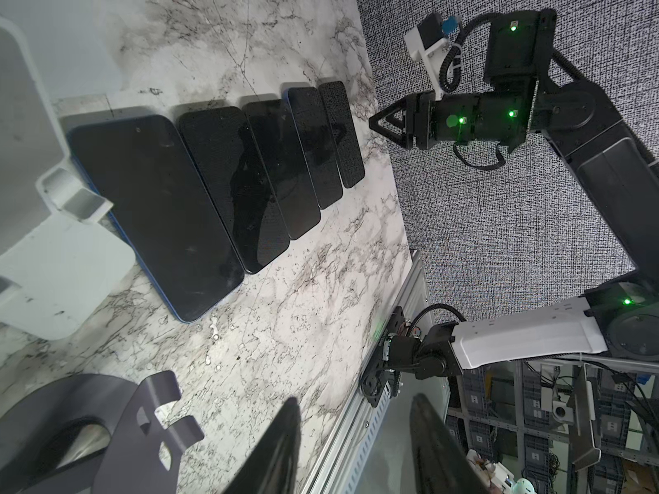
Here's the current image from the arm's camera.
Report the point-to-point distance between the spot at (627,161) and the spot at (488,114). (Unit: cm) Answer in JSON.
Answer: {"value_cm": 15.1}
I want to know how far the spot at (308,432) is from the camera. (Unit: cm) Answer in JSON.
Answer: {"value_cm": 35.6}
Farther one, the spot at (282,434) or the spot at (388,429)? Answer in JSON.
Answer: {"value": "spot at (388,429)"}
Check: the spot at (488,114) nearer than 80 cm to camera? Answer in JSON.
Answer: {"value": true}
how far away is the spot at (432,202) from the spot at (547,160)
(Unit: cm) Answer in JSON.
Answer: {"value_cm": 24.5}
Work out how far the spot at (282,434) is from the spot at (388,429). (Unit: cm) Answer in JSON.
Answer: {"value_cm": 57.0}
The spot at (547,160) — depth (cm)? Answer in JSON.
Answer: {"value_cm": 52.2}
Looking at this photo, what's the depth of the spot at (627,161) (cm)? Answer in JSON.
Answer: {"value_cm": 26.3}
